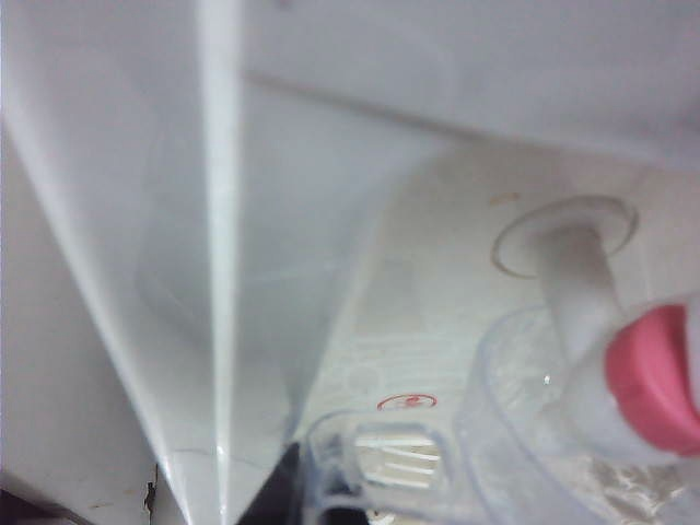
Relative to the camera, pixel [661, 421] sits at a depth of eight centimetres.
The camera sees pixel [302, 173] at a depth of twelve centimetres.
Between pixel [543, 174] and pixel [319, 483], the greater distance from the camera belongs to pixel [543, 174].
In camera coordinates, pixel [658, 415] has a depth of eight centimetres.
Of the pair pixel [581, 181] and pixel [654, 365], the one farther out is pixel [581, 181].
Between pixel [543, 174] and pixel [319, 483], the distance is nine centimetres.
